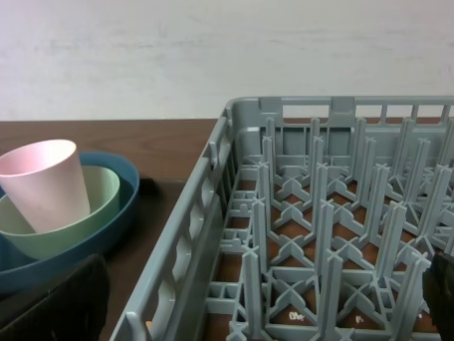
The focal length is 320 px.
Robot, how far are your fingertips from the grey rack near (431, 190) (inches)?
The grey rack near (431, 190) is 9.9 inches away.
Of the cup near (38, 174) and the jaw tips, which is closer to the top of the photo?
The cup near (38, 174) is closer to the top edge than the jaw tips.
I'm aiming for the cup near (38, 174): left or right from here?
I'm going with left.
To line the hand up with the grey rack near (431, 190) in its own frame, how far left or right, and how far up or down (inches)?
Move the gripper 6.0 inches right and 2.9 inches down.
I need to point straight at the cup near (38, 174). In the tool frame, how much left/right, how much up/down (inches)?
In the tool frame, pointing the fingers straight at the cup near (38, 174) calls for a shift of 8.1 inches left and 2.3 inches down.
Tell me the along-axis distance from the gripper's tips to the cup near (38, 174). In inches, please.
Around 7.4 inches forward.
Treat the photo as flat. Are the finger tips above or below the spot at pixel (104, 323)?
The finger tips appear above the spot at pixel (104, 323) in the photo.
